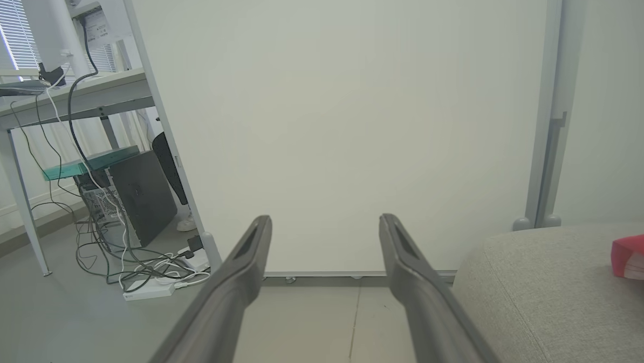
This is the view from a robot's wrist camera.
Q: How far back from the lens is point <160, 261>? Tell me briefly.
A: That's 118.3 centimetres.
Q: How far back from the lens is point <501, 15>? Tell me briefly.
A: That's 54.9 centimetres.
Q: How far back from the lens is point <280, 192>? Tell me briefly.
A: That's 77.5 centimetres.
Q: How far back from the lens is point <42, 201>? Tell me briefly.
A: That's 192.1 centimetres.
